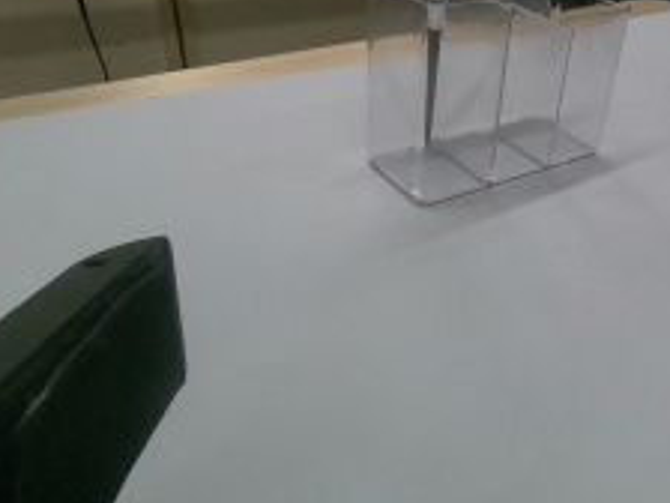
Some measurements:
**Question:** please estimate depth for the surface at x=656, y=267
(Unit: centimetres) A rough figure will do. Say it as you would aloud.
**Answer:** Twenty-eight centimetres.

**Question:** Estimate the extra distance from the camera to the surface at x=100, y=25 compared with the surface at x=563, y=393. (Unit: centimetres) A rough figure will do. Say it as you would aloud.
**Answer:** One hundred eighteen centimetres.

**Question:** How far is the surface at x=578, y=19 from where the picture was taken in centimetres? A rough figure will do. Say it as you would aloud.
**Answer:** Thirty centimetres.

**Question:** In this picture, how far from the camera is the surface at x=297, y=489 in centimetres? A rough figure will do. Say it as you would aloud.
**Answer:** Twenty centimetres.

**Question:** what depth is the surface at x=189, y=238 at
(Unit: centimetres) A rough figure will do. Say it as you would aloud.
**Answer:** Thirty-one centimetres.

